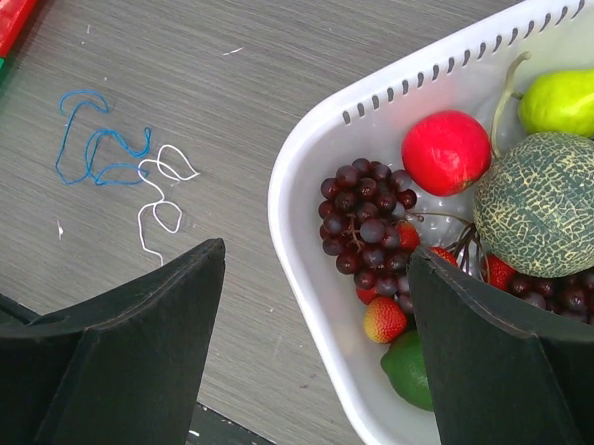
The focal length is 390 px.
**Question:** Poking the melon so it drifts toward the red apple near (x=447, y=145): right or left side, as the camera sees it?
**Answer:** Right

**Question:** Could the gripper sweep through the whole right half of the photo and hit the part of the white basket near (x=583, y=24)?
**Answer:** Yes

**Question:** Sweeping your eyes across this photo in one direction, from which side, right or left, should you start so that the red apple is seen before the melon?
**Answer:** Left

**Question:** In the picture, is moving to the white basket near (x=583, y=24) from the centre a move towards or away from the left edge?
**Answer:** Away from

